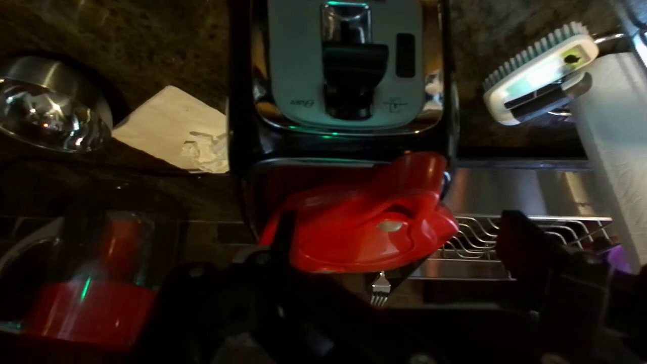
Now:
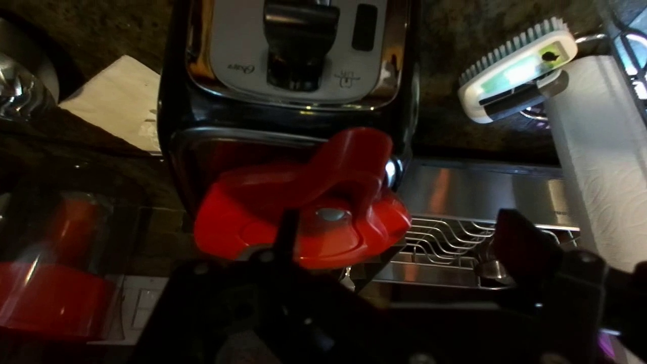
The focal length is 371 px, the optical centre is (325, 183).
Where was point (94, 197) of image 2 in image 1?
[138, 216]
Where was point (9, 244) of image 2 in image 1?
[67, 265]
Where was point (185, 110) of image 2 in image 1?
[255, 144]
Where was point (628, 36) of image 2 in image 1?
[645, 34]
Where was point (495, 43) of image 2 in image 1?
[517, 49]
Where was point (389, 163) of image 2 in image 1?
[442, 178]
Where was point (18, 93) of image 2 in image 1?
[76, 127]
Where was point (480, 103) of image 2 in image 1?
[506, 106]
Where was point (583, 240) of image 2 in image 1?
[616, 231]
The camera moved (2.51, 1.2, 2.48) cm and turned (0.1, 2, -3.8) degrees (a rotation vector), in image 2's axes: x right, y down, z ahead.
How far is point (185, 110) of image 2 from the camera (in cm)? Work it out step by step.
In image 1: (255, 144)
Lens distortion: small
With the camera's turn undone = (255, 144) rotated by (-0.1, -2, 3.8) degrees = (244, 139)
Parallax in x = 244 − 185 = 59 px
Pixels from centre = 244 − 325 = -81 px
Depth = (focal length × move right − pixels from centre × move ahead) ÷ parallax = (371 × 2.51 − (-81) × 2.48) ÷ 59 = (931.21 − (-200.88)) ÷ 59 = 1132.09 ÷ 59 = 19.2 cm
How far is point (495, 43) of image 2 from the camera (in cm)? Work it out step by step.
In image 1: (517, 49)
Lens distortion: small
With the camera's turn undone = (517, 49) rotated by (-0.1, -2, 3.8) degrees = (509, 64)
Parallax in y = 64 − 43 = 21 px
Pixels from centre = 64 − 183 = -119 px
Depth = (focal length × move down − pixels from centre × move ahead) ÷ parallax = (371 × 1.2 − (-119) × 2.48) ÷ 21 = (445.2 − (-295.12)) ÷ 21 = 740.32 ÷ 21 = 35.3 cm
